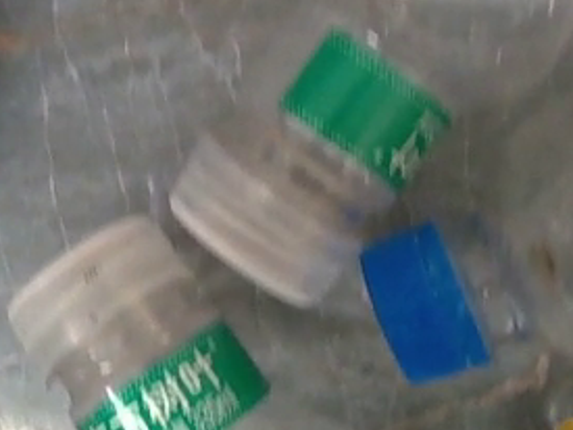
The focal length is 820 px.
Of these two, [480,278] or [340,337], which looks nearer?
[480,278]

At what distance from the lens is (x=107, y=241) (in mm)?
170

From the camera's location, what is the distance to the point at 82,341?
0.541 ft

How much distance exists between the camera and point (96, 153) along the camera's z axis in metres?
0.208

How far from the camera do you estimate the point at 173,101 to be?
0.206 m

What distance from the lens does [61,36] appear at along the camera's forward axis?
8.20 inches

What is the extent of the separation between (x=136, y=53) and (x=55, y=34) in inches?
0.92

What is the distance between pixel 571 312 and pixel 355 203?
0.044m

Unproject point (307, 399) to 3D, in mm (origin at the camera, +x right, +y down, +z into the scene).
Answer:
(4, 44, 204)

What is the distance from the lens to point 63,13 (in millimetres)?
208

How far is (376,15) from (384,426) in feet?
0.331

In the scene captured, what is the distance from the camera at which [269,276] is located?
163mm

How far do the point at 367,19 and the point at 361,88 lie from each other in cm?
1.3

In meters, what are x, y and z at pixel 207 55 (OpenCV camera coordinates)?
(-0.020, -0.041, 0.205)

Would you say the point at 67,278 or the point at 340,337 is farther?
the point at 340,337

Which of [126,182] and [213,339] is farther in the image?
[126,182]

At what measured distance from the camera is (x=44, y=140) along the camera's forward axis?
0.209 metres

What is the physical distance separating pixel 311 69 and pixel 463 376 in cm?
8.8

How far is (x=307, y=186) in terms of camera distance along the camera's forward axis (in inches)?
6.27

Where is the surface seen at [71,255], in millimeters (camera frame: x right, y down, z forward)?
(-45, 8, 167)

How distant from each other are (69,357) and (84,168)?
6.0 centimetres
